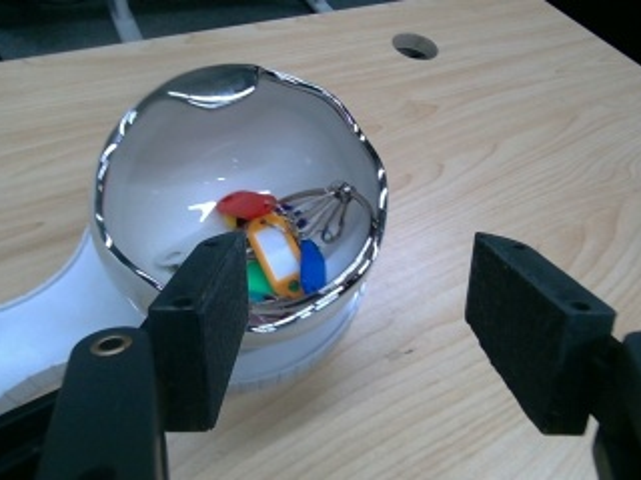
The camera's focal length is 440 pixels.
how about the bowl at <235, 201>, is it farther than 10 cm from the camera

yes

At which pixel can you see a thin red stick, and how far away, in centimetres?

The camera can't see the thin red stick from here.

